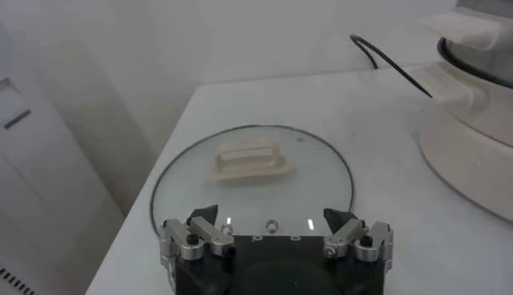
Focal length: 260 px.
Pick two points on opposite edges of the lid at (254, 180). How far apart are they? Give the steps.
Actual size ≈ 28.3 cm
Endpoints: (158, 180), (352, 180)
Size in pixels = 352 - 158 = 194 px
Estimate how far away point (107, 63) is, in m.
0.644
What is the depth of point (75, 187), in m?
0.623
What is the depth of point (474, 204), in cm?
31.5
